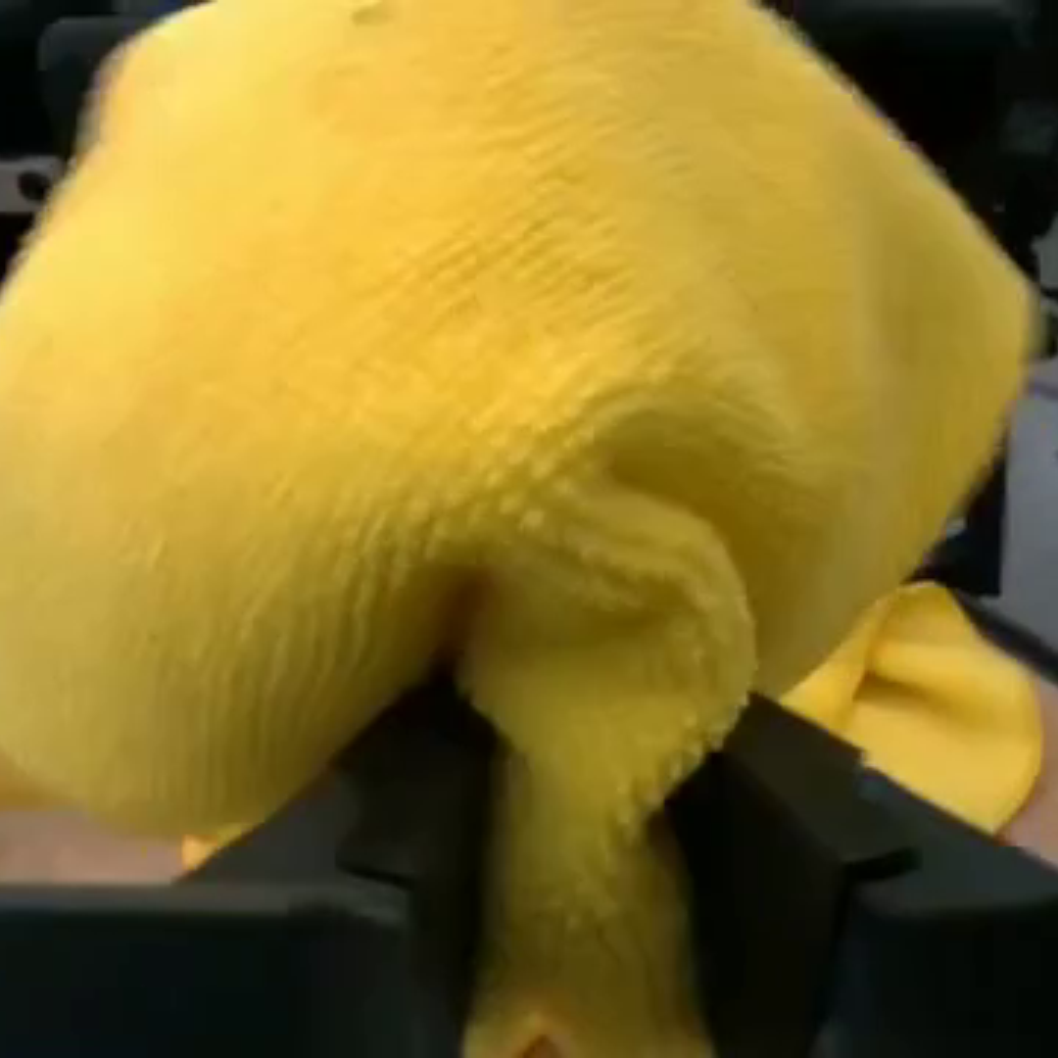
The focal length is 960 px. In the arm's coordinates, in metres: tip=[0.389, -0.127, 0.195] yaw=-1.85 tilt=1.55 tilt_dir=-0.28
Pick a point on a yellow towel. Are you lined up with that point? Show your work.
Yellow towel: pixel (492, 371)
Spot straight below the gripper: (572, 704)
Error right in the picture ≈ -0.001 m
Error up in the picture ≈ -0.019 m, ignoring height (the point only appears above the landing spot because of the viewpoint)
Picture right, in the arm's axes = (cos(yaw), sin(yaw)) = (cos(-1.85), sin(-1.85)) = (-0.276, -0.961)
Picture up, in the arm's axes = (-sin(yaw), cos(yaw)) = (0.961, -0.276)
Move = error right · picture right + error up · picture up = -0.001 · (-0.276, -0.961) + (-0.019) · (0.961, -0.276) = (-0.018, 0.006) m
Target = tip + move = (0.389, -0.127) + (-0.018, 0.006) = (0.371, -0.121) m
Distance to move = √((-0.018)² + 0.006²) = 0.019 m
Lined up (within 0.02 m)? 0.019 < 0.02, so yes
